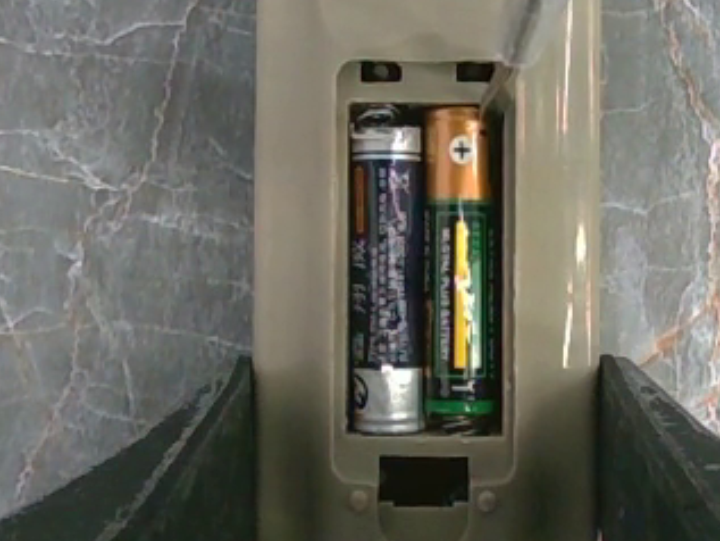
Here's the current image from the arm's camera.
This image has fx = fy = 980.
Question: Can you tell how far pixel (453, 121) is from the camera? (Unit: millimeters)
Answer: 133

Question: Which one's nearer, pixel (116, 214) or pixel (91, 487)?
Answer: pixel (91, 487)

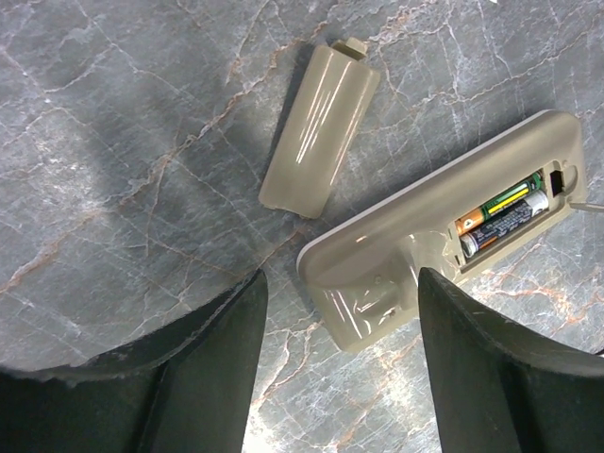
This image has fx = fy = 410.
Question: Can you tell how far pixel (409, 419) is from the camera? (Unit: millimeters)
Answer: 205

Question: Which one's nearer, pixel (379, 374) or pixel (327, 247)?
Answer: pixel (327, 247)

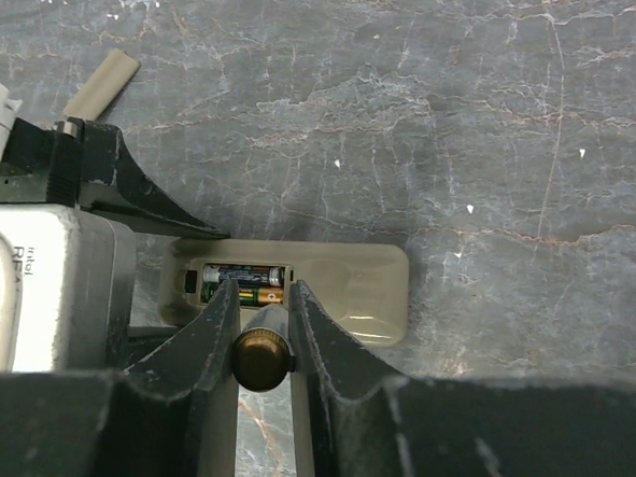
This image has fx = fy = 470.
Question: Can you tell how far pixel (86, 317) is from the camera? (Unit: millimeters)
Answer: 90

Question: Which one's nearer, pixel (192, 51) or pixel (285, 257)?
Answer: pixel (285, 257)

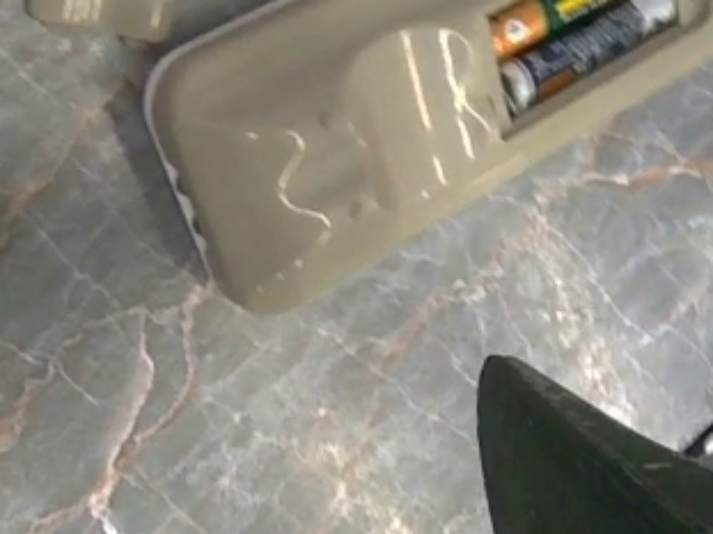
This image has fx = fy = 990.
Question: Can you tell how far pixel (340, 74) is from the camera? (Unit: millimeters)
Answer: 162

Question: Which one's nearer, pixel (26, 37) or pixel (652, 21)?
Answer: pixel (26, 37)

